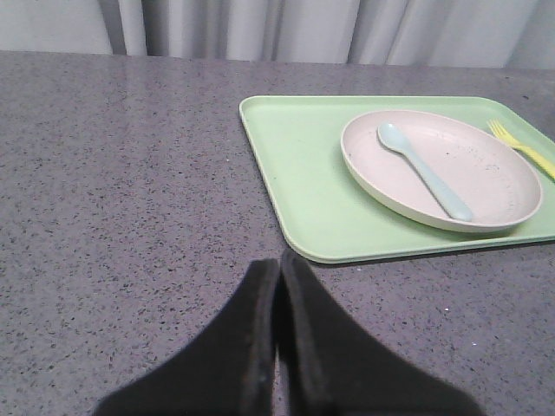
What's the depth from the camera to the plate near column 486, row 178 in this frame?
Estimated at 18.1 in.
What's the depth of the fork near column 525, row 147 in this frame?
Estimated at 20.5 in.
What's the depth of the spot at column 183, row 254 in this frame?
Estimated at 12.8 in.
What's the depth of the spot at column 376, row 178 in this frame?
Estimated at 17.0 in.
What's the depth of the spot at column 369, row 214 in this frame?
Estimated at 15.4 in.
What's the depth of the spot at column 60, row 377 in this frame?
Estimated at 9.6 in.
